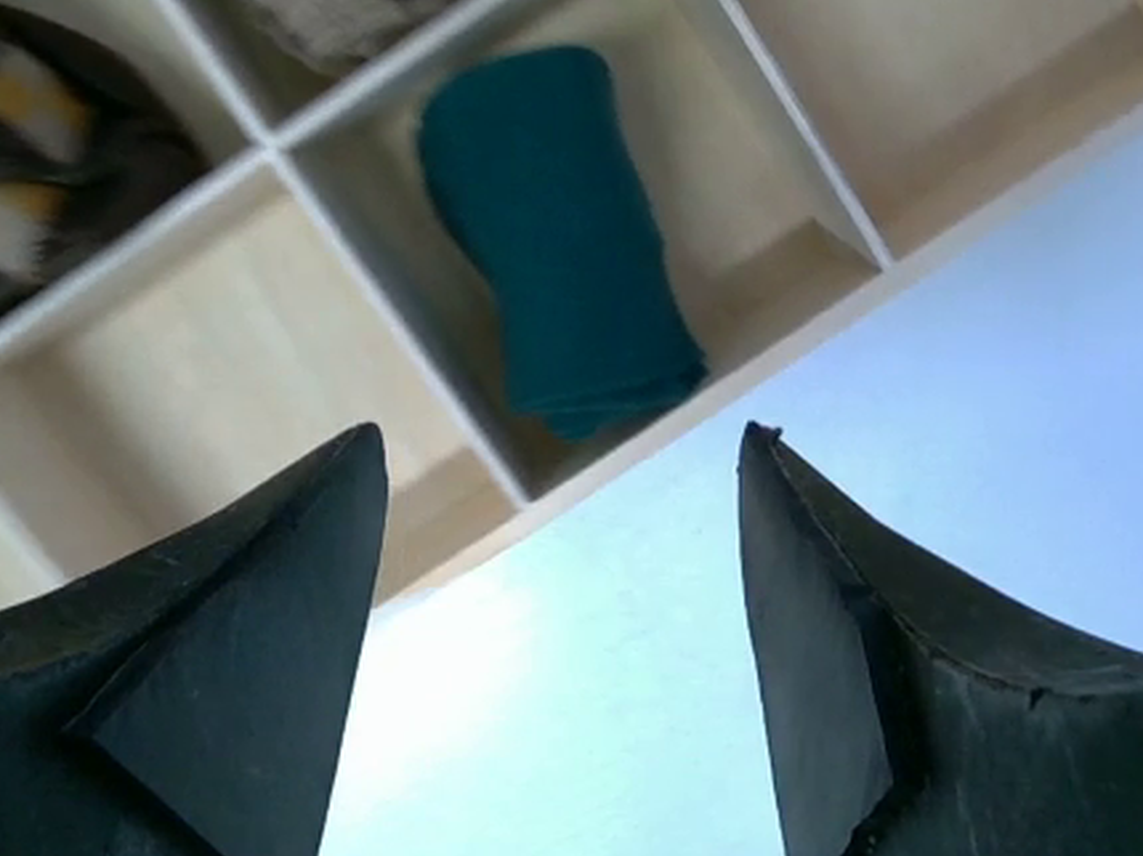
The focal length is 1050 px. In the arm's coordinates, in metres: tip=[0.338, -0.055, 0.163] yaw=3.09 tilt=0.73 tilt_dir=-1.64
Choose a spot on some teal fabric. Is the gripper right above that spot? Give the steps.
Teal fabric: at (535, 187)
Spot straight below the gripper: (569, 347)
Error right in the picture ≈ -0.008 m
Error up in the picture ≈ 0.038 m
Picture right, in the arm's axes = (cos(yaw), sin(yaw)) = (cos(3.09), sin(3.09)) = (-0.999, 0.052)
Picture up, in the arm's axes = (-sin(yaw), cos(yaw)) = (-0.052, -0.999)
Move = error right * picture right + error up * picture up = -0.008 * (-0.999, 0.052) + 0.038 * (-0.052, -0.999) = (0.006, -0.038) m
New position = tip + move = (0.338, -0.055) + (0.006, -0.038) = (0.344, -0.093) m
Length of the move = sqrt(0.006^2 + (-0.038)^2) = 0.038 m
Lined up (within 0.02 m)? 0.038 >= 0.02, so no
